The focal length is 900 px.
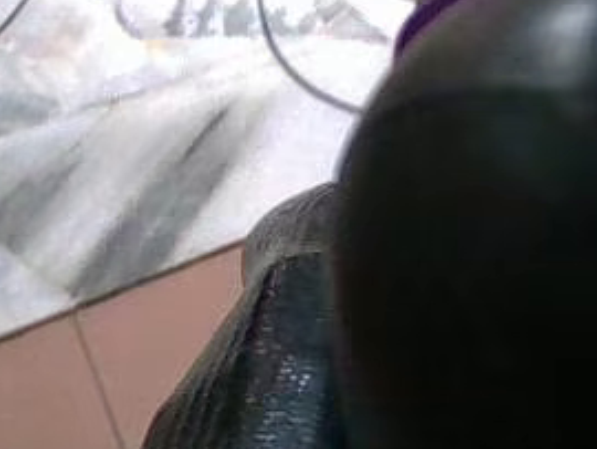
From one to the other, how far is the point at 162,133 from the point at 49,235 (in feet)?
0.673

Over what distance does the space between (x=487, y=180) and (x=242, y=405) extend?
0.023 meters

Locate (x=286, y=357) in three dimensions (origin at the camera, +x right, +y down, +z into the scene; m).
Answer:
(-0.001, 0.009, 0.065)

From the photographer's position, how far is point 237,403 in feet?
0.207

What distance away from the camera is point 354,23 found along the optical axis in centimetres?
135.1

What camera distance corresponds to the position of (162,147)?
1.216m

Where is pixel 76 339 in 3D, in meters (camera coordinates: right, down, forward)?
(-0.244, 0.127, 1.035)

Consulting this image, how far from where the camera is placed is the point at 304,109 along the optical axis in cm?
124.0

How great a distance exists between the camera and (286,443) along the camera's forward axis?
62 mm

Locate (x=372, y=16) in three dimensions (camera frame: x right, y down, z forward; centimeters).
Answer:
(11.4, -31.8, 135.6)

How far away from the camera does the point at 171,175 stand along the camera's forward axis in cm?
118.2

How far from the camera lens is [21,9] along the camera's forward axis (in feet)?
4.717

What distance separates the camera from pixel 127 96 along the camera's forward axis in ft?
4.223

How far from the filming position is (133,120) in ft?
4.109
